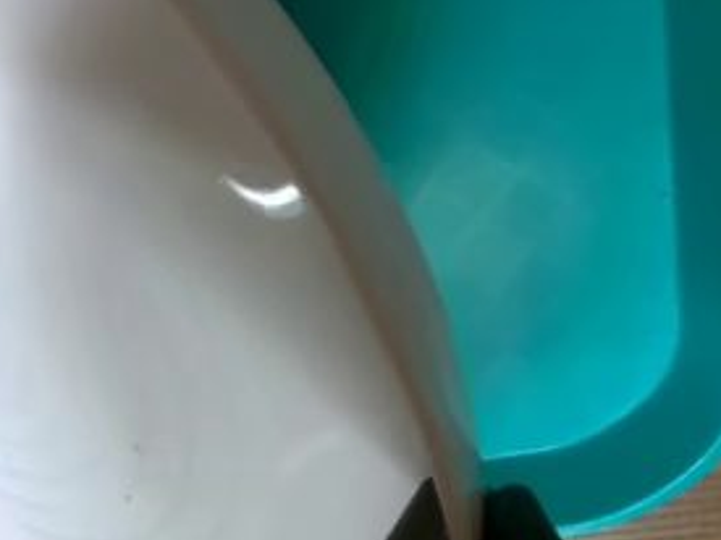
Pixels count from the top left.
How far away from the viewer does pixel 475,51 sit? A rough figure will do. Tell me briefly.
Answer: 147 mm or so.
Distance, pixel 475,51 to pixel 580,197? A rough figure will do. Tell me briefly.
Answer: About 37 mm.
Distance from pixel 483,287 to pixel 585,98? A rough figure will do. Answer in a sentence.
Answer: That's roughly 46 mm.
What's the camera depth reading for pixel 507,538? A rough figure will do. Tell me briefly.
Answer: About 78 mm.
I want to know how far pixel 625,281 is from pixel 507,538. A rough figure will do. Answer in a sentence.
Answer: That's roughly 106 mm.
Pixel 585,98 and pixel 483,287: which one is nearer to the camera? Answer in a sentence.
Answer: Pixel 585,98 is nearer the lens.
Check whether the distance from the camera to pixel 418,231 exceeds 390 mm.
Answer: No.
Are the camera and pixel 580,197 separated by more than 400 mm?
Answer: No.
